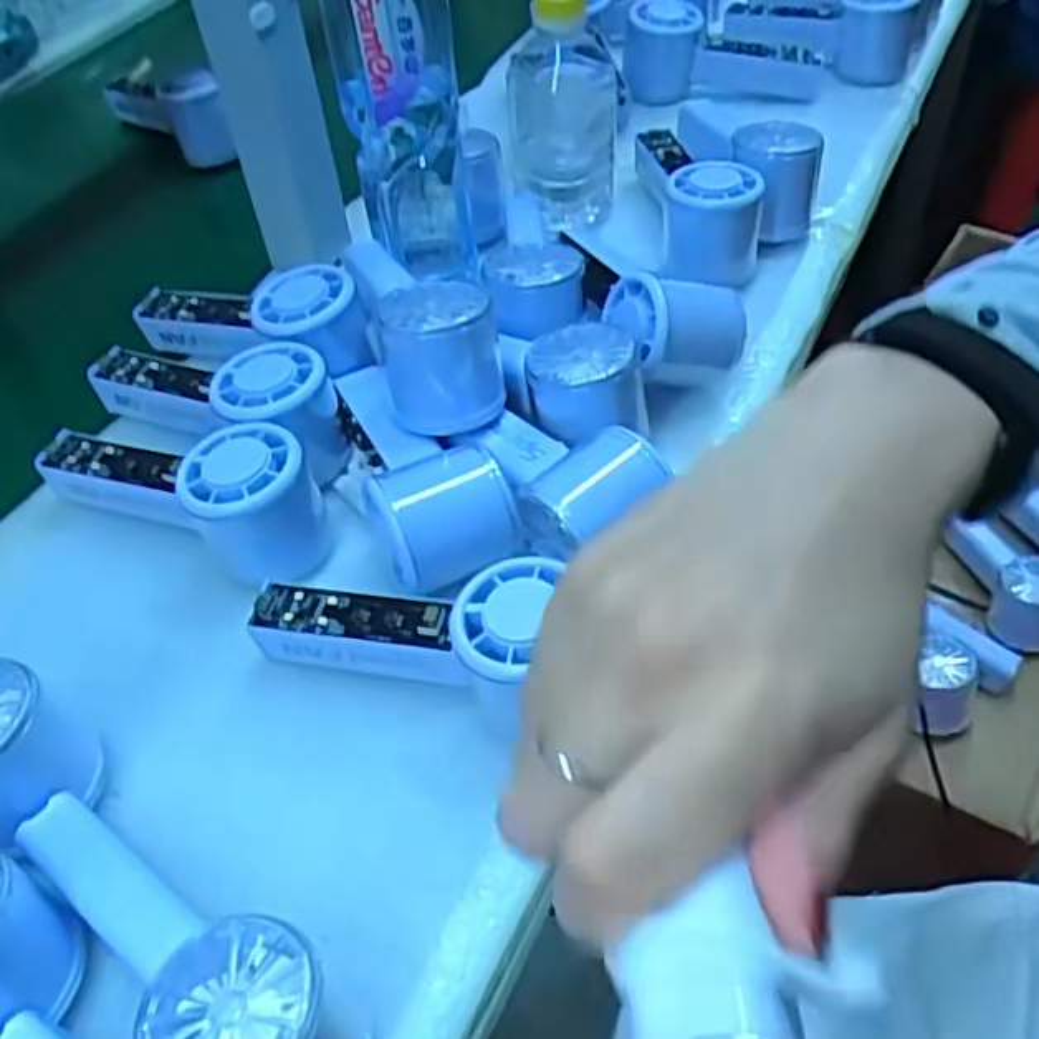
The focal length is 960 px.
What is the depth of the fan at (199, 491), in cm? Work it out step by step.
Opposite edges: (46, 483), (311, 473)
Physical size ≈ 13.0 cm
Apparent size = √((311 − 46)² + (483 − 473)²) = 265 px
Distance from the camera = focal length × physical size / apparent size = 960 × 13.0 / 265 = 47.1 cm
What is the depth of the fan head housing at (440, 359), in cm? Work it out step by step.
Opposite edges: (438, 281), (438, 438)
Physical size ≈ 7.7 cm
Apparent size = 438 − 281 = 157 px
Distance from the camera = focal length × physical size / apparent size = 960 × 7.7 / 157 = 47.1 cm
